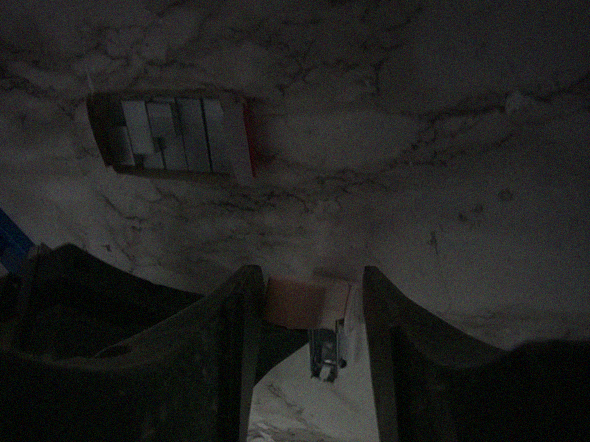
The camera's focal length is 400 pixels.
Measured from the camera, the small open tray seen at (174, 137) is nineteen centimetres away.
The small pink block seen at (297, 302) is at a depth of fifteen centimetres.
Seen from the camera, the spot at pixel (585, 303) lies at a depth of sixteen centimetres.
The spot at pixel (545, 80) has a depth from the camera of fourteen centimetres.
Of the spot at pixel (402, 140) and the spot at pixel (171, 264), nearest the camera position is the spot at pixel (402, 140).
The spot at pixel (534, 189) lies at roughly fifteen centimetres from the camera.
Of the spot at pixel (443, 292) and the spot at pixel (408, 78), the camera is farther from the spot at pixel (443, 292).
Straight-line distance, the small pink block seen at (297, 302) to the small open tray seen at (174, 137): ten centimetres.
